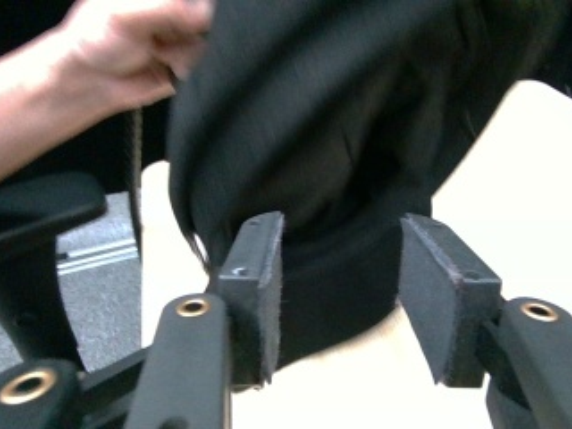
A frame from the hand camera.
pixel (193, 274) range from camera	14.5 in
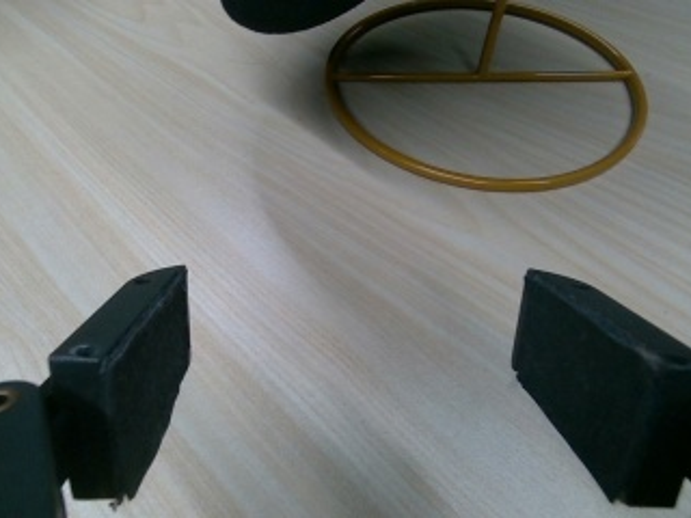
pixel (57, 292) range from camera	6.6 in
